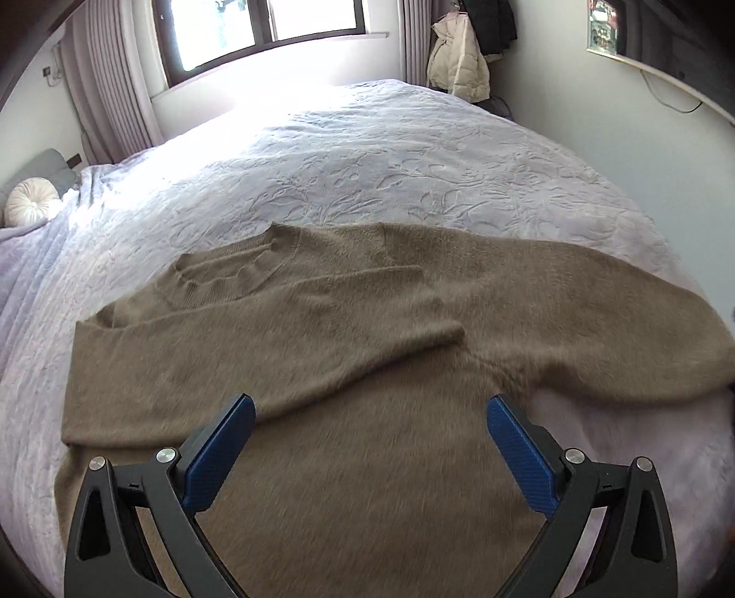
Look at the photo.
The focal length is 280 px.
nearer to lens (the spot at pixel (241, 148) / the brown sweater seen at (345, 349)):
the brown sweater seen at (345, 349)
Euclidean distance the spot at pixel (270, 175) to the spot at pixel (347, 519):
39cm
